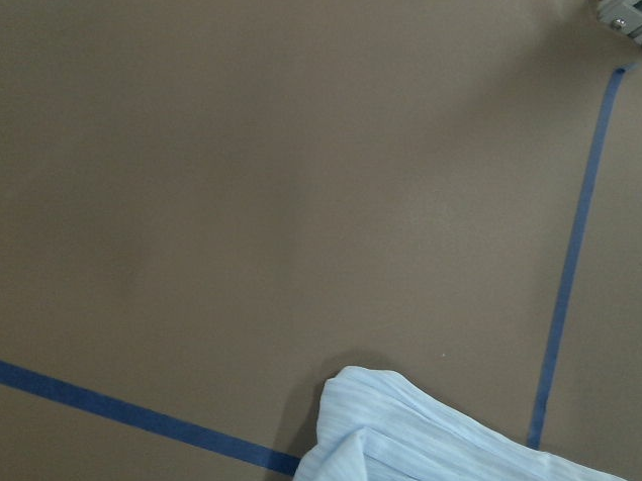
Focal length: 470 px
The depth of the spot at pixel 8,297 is 9 in.
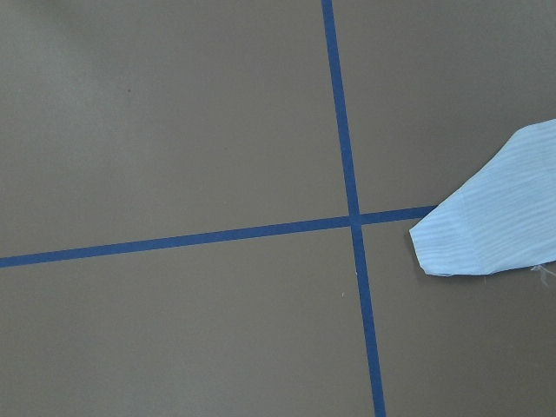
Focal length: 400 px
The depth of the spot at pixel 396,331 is 15 in.
